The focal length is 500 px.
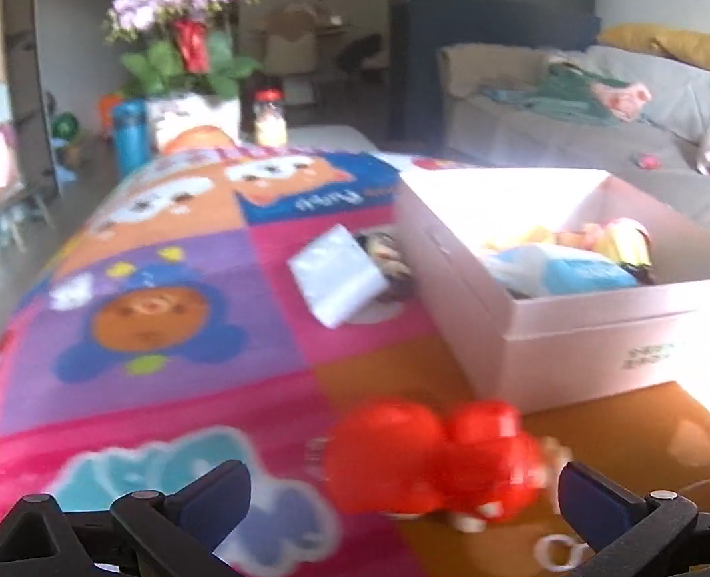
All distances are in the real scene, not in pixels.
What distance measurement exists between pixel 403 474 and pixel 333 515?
2.18 inches

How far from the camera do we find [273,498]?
0.652 feet

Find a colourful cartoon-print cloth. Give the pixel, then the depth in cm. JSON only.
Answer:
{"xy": [154, 318], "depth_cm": 32.3}

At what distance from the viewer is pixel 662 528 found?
7.0cm

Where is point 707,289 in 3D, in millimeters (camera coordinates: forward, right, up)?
(218, 186, 5)

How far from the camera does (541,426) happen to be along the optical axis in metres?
0.228

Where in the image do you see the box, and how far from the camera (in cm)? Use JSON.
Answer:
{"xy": [593, 331], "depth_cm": 21.4}

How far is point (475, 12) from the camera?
1.951 m

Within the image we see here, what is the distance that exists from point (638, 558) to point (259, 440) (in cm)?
19.3

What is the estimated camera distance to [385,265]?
0.330 m

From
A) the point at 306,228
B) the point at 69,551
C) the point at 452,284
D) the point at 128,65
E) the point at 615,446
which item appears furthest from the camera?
the point at 128,65

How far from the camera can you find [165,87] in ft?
3.701

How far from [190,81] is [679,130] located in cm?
154.2

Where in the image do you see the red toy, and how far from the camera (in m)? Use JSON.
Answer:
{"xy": [439, 461], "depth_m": 0.155}

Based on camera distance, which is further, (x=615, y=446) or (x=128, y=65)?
(x=128, y=65)

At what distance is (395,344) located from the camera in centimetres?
29.3

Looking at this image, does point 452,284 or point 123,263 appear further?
point 123,263

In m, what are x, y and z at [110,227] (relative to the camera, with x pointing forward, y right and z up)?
(0.456, -0.245, 0.066)

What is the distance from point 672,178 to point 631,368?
94.8 centimetres

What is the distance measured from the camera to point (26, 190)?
1.965 m
